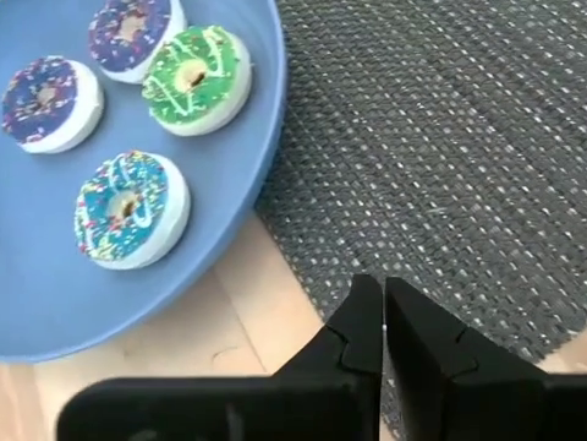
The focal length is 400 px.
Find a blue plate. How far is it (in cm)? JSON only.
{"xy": [39, 304], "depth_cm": 16.4}
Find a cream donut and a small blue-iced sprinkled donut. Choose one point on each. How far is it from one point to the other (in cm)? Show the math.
Cream donut: pixel (199, 77), depth ≈ 16.6 cm
Small blue-iced sprinkled donut: pixel (135, 196), depth ≈ 15.6 cm
Difference across the image ≈ 5.5 cm
Depth difference = 16.6 − 15.6 = 1.0 cm
Total distance = √(difference across the image² + depth difference²) = √(5.5² + 1.0²) = 5.6 cm
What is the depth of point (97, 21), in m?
0.192
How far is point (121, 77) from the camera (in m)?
0.185
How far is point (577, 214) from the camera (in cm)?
13.0
